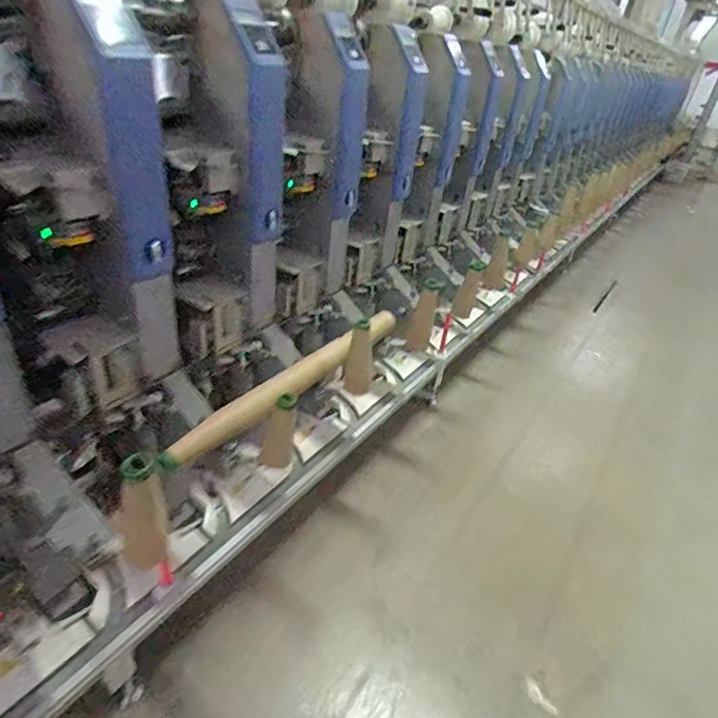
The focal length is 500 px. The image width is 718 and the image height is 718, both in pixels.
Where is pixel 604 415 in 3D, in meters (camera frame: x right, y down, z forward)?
(1.244, 0.286, 2.524)

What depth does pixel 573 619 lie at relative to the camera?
1.490 m

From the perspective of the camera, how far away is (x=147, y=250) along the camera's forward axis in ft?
2.970

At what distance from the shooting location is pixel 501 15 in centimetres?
184.6

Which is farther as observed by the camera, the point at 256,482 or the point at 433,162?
the point at 433,162

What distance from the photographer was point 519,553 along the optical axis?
1658mm

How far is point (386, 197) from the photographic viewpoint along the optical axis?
1560 mm

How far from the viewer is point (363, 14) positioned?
1319mm

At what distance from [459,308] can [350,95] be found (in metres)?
0.715

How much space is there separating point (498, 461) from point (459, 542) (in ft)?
1.660

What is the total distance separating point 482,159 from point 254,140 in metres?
1.276

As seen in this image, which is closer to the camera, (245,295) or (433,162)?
(245,295)

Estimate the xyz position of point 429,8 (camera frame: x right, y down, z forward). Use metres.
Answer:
(0.223, -1.107, 1.574)

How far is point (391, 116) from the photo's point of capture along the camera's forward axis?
1.379m

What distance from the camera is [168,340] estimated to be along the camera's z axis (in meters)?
1.125

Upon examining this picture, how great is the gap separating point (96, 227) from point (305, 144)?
54.2cm

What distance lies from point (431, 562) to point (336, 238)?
41.24 inches

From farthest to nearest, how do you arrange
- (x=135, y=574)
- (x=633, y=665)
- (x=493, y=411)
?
(x=493, y=411) → (x=633, y=665) → (x=135, y=574)

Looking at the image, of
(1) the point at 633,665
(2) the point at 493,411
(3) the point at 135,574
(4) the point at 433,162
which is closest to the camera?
(3) the point at 135,574

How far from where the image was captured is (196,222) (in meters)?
1.063

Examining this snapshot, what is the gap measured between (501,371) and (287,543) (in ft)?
5.275

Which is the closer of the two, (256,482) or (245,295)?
(245,295)

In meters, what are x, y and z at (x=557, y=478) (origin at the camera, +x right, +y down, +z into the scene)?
(0.805, 0.484, 2.019)
